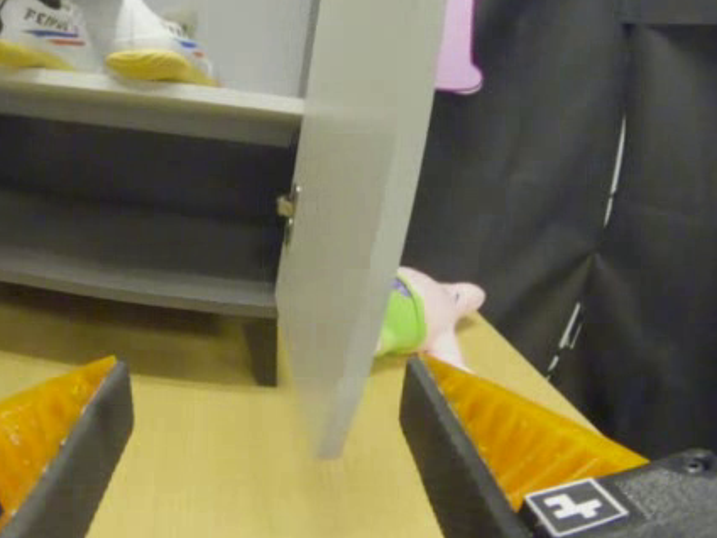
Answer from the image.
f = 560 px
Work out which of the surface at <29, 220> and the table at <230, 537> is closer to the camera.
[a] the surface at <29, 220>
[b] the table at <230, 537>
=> [b]
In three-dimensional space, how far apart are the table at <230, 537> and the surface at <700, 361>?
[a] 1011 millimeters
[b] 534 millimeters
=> [a]
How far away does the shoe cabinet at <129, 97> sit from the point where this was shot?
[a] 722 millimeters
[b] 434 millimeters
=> [b]
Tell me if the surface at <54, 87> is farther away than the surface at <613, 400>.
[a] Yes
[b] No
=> [b]
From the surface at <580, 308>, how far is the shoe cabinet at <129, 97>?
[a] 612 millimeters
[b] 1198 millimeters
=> [b]
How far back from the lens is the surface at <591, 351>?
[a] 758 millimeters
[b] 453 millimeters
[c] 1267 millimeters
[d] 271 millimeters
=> [c]
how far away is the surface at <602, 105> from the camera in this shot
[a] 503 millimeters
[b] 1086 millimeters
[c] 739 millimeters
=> [b]
